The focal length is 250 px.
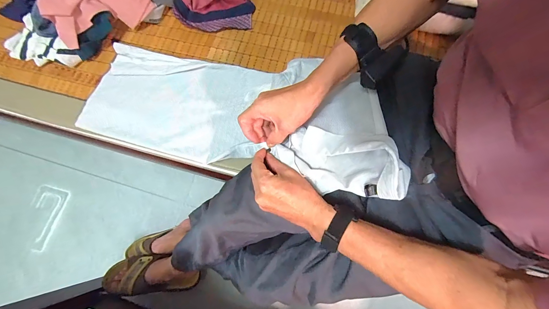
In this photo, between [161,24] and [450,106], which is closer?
[450,106]

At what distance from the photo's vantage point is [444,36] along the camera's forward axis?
0.559 m

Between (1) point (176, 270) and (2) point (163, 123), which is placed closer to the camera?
(2) point (163, 123)

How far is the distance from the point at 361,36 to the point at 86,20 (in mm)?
576

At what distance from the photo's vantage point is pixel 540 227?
8.65 inches

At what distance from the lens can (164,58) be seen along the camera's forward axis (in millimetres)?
568

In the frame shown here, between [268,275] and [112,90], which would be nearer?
[268,275]

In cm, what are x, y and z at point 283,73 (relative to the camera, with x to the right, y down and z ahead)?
(1.8, -16.9, 52.4)

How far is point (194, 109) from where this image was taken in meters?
0.537

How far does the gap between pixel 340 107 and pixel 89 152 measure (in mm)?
948

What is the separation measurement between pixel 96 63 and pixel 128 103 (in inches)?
5.76

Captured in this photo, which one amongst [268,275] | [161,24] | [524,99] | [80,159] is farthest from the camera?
[80,159]

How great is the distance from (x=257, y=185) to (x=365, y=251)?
16.6 centimetres

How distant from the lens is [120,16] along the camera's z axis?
57.0 cm

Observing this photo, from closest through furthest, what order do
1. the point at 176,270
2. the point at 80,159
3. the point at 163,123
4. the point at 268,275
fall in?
1. the point at 268,275
2. the point at 163,123
3. the point at 176,270
4. the point at 80,159

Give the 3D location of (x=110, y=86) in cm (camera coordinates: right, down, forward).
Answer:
(-36.6, -15.1, 56.1)

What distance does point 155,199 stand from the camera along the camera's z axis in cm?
92.0

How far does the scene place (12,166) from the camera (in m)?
1.006

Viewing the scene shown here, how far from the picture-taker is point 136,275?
715 millimetres

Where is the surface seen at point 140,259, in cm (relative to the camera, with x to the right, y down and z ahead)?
(-39.8, 31.0, 74.8)

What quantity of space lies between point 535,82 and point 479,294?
0.669 ft

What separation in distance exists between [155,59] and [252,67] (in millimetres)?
221

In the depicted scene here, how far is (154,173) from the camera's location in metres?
0.925
